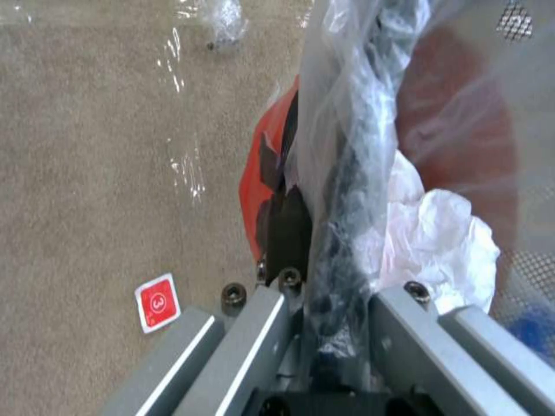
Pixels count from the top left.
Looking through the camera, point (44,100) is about 37 cm away.
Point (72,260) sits 36 cm from the camera.
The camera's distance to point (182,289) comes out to 40 cm.
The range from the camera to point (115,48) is 41 cm.
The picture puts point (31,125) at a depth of 36 cm.
